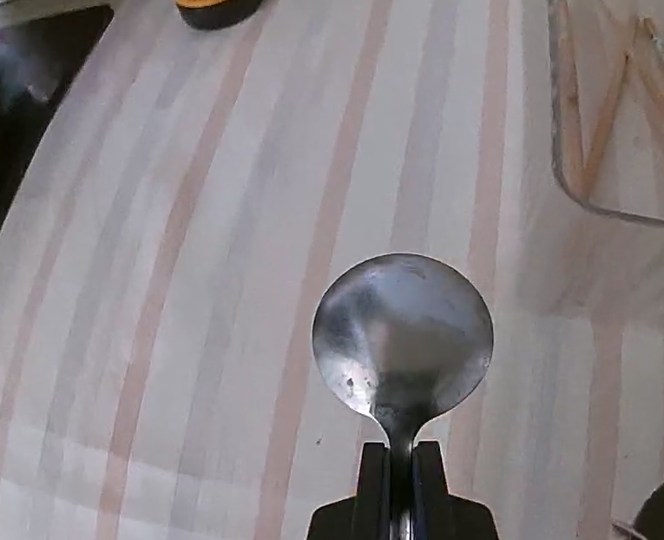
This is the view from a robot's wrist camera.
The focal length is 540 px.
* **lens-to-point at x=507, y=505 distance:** 7.8 inches.
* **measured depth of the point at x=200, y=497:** 8.6 inches.
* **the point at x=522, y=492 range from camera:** 7.8 inches.
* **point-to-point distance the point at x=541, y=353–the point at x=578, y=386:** 0.9 inches.
